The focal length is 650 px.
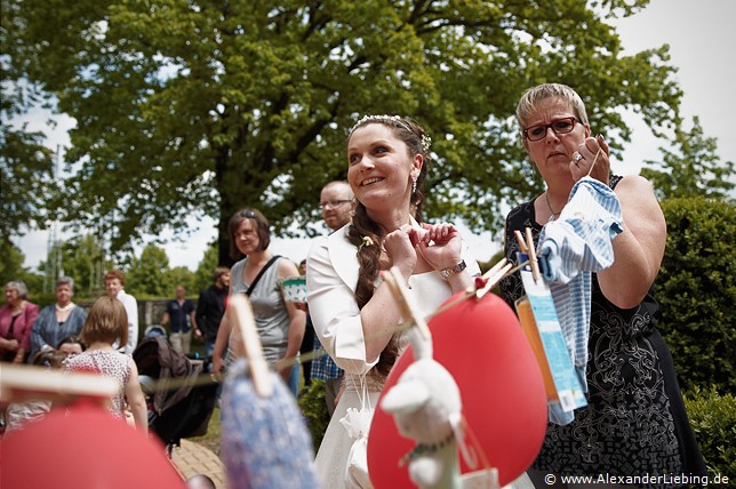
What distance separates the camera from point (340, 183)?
5.00 meters

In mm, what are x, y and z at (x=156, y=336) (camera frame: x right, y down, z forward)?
(-1664, 722, 5105)

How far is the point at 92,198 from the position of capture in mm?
13727

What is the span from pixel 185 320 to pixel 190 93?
4850 mm

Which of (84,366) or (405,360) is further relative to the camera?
(84,366)

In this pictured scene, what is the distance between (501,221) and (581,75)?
142 inches

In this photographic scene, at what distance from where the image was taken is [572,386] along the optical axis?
129 centimetres

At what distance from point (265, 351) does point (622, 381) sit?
11.4 ft

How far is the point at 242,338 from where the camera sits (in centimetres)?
87

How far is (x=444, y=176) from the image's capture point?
15.0 m

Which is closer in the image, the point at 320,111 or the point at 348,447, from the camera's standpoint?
the point at 348,447

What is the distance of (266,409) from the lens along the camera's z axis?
0.85m

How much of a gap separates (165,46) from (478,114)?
660cm

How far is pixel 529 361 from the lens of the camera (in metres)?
1.24

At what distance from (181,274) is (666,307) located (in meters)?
71.0

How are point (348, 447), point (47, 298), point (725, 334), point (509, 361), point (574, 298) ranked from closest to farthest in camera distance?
1. point (509, 361)
2. point (574, 298)
3. point (348, 447)
4. point (725, 334)
5. point (47, 298)

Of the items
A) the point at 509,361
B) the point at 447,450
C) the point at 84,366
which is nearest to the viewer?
the point at 447,450

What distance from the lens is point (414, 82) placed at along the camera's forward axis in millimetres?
12727

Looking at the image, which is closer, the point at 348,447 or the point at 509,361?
the point at 509,361

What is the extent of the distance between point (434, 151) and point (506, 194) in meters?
2.50

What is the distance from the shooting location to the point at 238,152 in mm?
13984

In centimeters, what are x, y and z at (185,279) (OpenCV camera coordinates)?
(-2031, 388, 7250)

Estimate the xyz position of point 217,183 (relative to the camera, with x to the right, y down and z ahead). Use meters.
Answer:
(-3.35, -1.36, 14.52)
